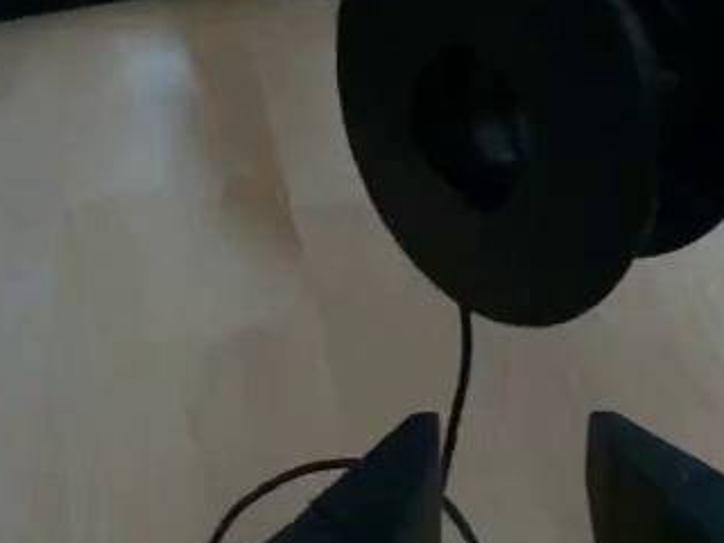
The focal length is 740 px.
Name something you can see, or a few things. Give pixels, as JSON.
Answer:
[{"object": "wire", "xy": [460, 397]}]

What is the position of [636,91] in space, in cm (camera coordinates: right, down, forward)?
(3.5, -2.3, 9.0)

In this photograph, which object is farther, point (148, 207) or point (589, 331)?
point (148, 207)

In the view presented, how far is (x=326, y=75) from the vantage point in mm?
357

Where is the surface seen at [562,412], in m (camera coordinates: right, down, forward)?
(0.057, 0.040, 0.202)

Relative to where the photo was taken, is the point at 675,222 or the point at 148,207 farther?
the point at 148,207

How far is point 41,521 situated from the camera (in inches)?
7.85

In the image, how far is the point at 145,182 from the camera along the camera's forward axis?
0.308 m

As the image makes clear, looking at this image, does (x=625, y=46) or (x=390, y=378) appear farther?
(x=390, y=378)

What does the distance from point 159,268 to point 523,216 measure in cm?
18.4

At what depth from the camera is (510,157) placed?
11.3 cm

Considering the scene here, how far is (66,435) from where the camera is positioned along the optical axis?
0.219 m

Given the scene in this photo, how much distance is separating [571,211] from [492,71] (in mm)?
24

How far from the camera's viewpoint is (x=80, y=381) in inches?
9.22

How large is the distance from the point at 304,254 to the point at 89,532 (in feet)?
0.372

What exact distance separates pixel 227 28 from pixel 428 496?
36.6 cm

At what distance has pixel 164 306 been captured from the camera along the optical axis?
25.4 cm

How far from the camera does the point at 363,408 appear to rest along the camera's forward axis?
0.698ft
